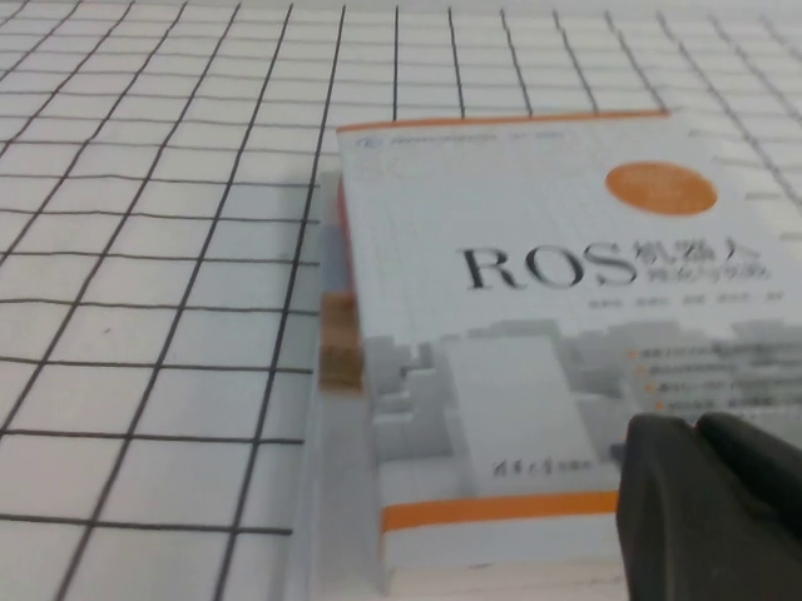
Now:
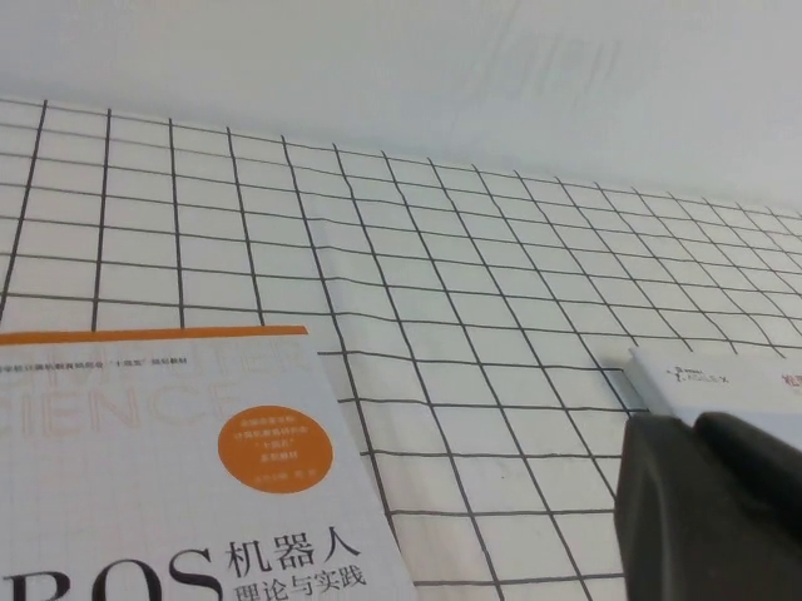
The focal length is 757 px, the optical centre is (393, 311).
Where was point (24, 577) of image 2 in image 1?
[472, 251]
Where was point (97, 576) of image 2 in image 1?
[527, 254]
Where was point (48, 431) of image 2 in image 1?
[464, 174]
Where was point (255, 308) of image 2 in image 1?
hidden
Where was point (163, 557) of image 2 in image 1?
[579, 246]
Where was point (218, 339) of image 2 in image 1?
[588, 122]
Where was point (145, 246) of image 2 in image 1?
[497, 91]
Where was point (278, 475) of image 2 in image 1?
[667, 204]
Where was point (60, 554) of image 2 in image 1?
[494, 239]
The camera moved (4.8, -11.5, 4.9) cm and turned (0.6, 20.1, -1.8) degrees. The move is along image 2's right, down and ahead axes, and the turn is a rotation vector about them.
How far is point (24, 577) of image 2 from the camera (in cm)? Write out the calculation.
Match in image 1: (472, 251)
Lens distortion: small
With the camera's turn undone = (472, 251) rotated by (-0.6, -20.1, 1.8) degrees = (204, 256)
Disparity in y = 256 - 577 = -321 px
Pixels from centre = 256 - 311 = -55 px
Depth = (focal length · move down - pixels from centre · move ahead) / disparity = (757 · (-11.5) - (-55) · 4.9) / (-321) = (-8705.5 - (-269.5)) / (-321) = -8436 / (-321) = 26.3 cm
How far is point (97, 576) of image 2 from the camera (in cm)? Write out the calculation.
Match in image 1: (527, 254)
Lens distortion: small
With the camera's turn undone = (527, 254) rotated by (-0.6, -20.1, 1.8) degrees = (260, 262)
Disparity in y = 262 - 576 = -314 px
Pixels from centre = 262 - 311 = -49 px
Depth = (focal length · move down - pixels from centre · move ahead) / disparity = (757 · (-11.5) - (-49) · 4.9) / (-314) = (-8705.5 - (-240.1)) / (-314) = -8465.4 / (-314) = 27.0 cm
